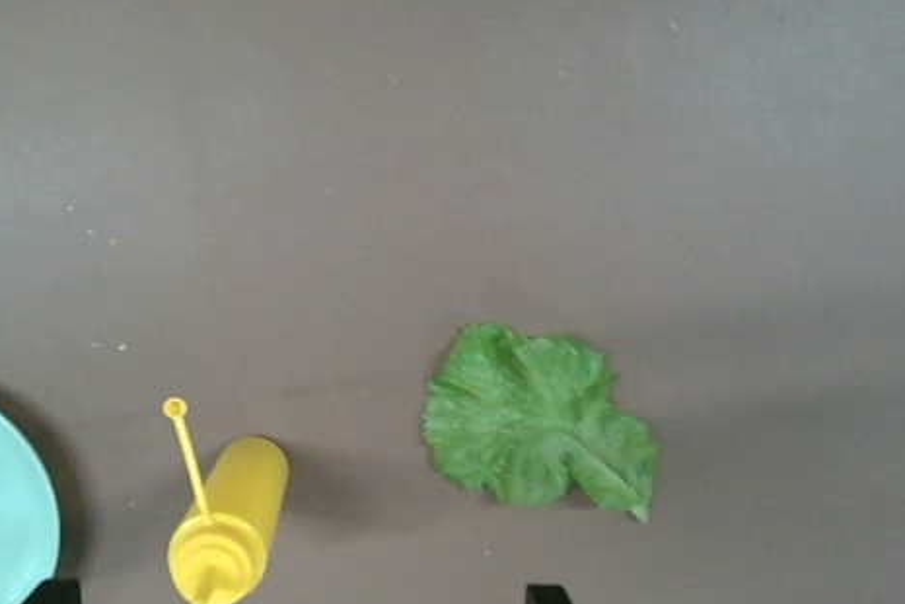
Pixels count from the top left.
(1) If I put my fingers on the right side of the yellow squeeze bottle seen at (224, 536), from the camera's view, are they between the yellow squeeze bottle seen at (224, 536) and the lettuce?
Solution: yes
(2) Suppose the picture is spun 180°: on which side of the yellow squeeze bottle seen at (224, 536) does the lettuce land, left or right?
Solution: left
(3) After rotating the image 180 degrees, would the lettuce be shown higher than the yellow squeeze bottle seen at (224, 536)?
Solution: no
